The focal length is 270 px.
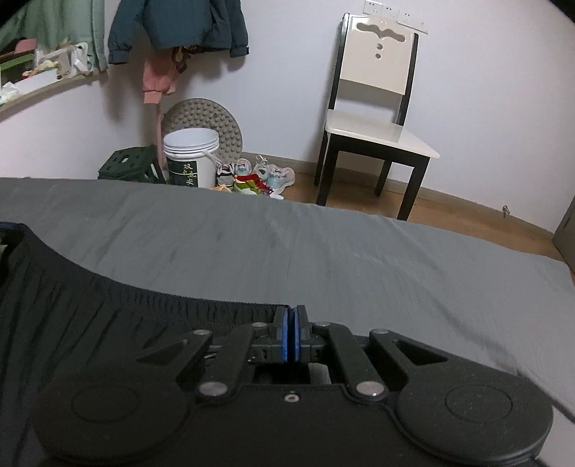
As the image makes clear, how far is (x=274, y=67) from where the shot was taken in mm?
1044

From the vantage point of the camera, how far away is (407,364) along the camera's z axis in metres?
0.06

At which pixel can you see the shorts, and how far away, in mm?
[90, 316], 141 mm

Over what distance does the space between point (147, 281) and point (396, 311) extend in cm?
19.9

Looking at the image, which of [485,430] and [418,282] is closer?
[485,430]

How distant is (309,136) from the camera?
4.182 ft

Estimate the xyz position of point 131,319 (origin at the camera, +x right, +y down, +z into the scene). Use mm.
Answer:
(-106, 46, 149)

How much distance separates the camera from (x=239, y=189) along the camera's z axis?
1082 millimetres

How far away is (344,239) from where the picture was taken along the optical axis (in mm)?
254

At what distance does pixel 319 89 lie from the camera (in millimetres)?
1102

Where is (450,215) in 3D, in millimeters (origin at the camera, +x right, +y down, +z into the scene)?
(900, -196, 1323)

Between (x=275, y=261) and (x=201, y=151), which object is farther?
(x=201, y=151)

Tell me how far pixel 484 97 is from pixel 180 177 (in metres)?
1.56

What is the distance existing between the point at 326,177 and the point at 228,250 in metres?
0.76

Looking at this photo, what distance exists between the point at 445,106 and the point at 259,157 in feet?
3.24

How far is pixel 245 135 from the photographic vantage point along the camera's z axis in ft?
4.26

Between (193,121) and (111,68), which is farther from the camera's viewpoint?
(193,121)

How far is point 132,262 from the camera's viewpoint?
7.80 inches
